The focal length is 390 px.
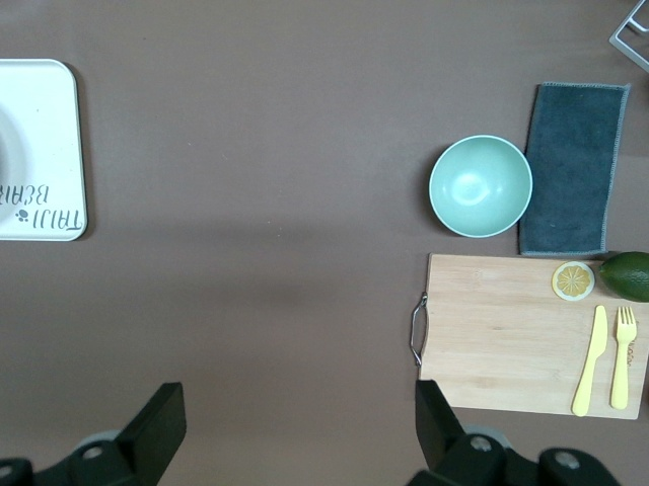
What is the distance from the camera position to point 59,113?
57.6 cm

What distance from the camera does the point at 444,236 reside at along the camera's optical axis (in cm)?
57.5

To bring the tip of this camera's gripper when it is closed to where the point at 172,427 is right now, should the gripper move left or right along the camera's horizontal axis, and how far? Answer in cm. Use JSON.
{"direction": "left", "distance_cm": 4.4}

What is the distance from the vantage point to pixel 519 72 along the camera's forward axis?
1.759 feet

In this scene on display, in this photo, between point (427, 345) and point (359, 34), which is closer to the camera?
point (359, 34)

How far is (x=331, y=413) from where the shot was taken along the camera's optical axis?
0.623 m

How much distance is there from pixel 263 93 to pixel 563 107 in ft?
1.372

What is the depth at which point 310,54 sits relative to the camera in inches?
21.53

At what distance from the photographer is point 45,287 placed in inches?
24.42

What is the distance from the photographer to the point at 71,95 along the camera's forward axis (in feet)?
1.870

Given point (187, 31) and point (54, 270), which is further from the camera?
point (54, 270)

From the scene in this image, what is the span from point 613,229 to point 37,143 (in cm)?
85.9

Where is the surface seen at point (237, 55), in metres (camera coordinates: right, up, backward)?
(-0.126, 0.269, -0.552)

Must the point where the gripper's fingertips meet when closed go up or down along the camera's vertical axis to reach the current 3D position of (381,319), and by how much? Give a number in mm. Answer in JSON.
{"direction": "down", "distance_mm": 54}

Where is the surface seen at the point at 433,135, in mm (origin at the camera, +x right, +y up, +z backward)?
(151, 155, -554)

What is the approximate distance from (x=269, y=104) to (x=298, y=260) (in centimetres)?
23.0

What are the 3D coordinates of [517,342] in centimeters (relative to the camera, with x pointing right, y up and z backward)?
(28.3, -14.6, -57.9)

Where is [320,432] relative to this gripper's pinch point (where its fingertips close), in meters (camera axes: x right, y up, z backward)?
(0.001, -0.244, -0.465)

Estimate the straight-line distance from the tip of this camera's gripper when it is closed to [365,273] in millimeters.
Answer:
431

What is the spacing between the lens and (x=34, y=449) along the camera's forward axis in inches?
26.04

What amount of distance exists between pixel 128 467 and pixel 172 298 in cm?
54.7

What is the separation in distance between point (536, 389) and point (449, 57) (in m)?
0.503

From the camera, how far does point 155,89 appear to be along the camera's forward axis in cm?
56.6

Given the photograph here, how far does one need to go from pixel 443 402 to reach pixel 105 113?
24.70 inches

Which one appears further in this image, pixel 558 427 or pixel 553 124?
pixel 558 427
